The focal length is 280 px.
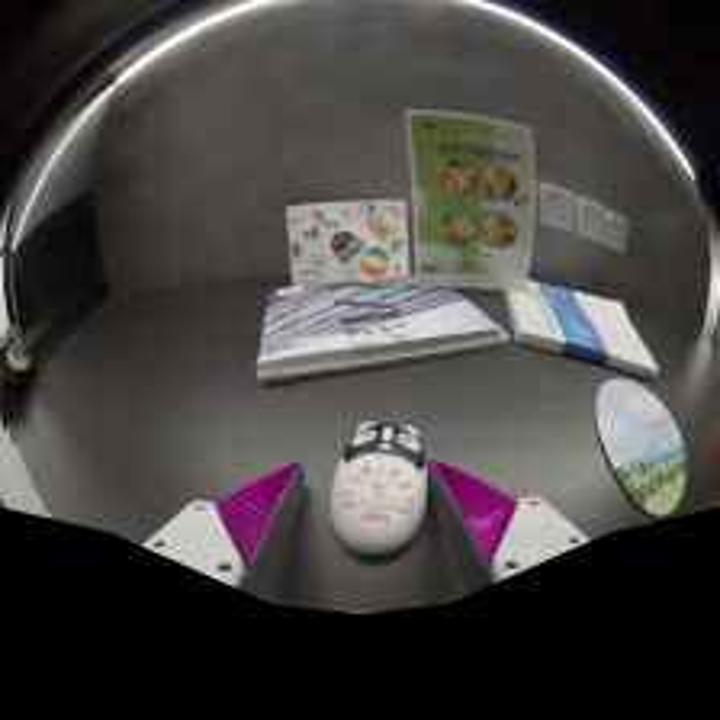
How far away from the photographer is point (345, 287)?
17.87 inches

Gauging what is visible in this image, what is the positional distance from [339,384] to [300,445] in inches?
3.26

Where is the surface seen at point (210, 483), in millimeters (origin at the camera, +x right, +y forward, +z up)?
(-121, 187, -100)

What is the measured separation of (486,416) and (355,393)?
0.423ft

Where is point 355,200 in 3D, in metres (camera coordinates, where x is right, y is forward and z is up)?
(-0.010, 0.458, 0.290)

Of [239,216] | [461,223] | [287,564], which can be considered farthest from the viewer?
[239,216]

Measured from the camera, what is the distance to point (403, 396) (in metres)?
0.27

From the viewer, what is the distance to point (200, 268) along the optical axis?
0.55m

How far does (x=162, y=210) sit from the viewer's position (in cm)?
46.0

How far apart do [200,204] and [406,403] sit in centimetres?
57.3

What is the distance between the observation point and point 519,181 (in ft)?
1.08

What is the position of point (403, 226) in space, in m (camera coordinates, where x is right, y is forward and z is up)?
(0.077, 0.465, 0.239)

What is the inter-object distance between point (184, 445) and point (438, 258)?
0.44 m

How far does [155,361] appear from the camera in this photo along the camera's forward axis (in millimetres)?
327

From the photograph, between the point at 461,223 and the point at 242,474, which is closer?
the point at 242,474

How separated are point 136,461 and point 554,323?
544 mm

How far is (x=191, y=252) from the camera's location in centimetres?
52.5

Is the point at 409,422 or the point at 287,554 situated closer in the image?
the point at 287,554

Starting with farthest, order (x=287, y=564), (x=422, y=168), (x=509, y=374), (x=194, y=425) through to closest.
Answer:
(x=422, y=168) → (x=509, y=374) → (x=194, y=425) → (x=287, y=564)

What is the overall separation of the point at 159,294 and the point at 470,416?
28.26 inches

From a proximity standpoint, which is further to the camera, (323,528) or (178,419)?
(178,419)

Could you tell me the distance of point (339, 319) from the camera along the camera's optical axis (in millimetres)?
366

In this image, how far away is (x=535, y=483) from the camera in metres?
0.18
